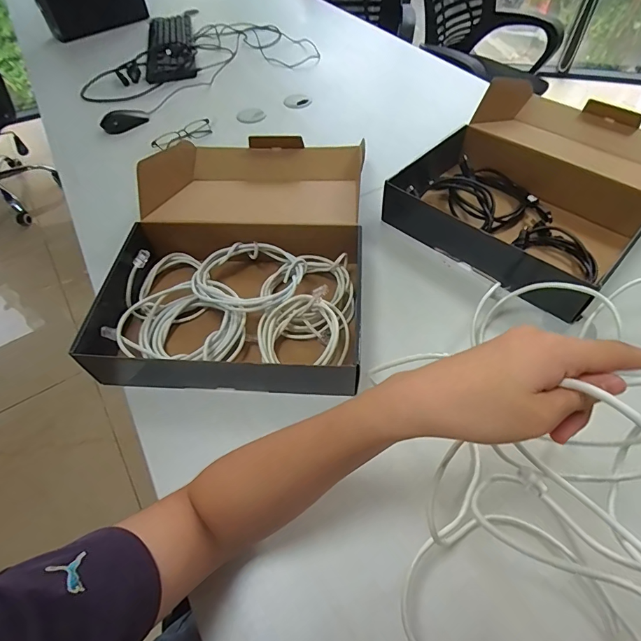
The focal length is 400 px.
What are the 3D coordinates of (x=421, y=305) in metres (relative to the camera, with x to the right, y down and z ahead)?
(0.151, -0.022, 0.593)

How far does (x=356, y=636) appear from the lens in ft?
1.239

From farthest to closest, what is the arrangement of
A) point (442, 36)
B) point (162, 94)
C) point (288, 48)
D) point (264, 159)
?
point (442, 36)
point (288, 48)
point (162, 94)
point (264, 159)

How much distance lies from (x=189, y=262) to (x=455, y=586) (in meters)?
0.546

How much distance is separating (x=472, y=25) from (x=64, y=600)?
218.1 centimetres

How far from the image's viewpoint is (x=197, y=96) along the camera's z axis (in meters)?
1.000

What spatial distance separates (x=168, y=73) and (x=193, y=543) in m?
1.150

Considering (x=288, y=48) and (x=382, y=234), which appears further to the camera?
(x=288, y=48)

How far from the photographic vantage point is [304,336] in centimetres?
54.5

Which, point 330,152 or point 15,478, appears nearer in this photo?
point 330,152

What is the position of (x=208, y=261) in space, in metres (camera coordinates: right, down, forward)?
(-0.163, -0.087, 0.581)

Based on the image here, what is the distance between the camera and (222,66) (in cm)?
105.5

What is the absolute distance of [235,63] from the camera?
107.6cm

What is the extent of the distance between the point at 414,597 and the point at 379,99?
1.011m

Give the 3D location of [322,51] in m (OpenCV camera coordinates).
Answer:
(0.007, -0.768, 1.132)

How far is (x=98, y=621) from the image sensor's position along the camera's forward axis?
0.812 feet

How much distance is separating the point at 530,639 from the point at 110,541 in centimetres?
37.3

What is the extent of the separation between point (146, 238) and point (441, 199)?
0.501m

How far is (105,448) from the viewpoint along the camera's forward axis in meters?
1.279

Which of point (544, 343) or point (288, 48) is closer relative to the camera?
point (544, 343)

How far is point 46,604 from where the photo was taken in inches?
9.26

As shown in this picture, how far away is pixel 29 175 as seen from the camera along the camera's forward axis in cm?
204.7

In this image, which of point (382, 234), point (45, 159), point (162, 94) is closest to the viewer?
point (382, 234)
